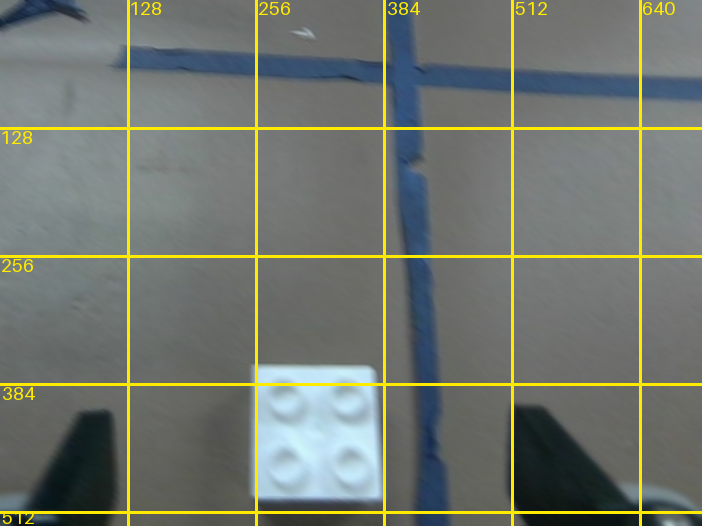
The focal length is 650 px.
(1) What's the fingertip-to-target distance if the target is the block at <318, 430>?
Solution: 0.4cm
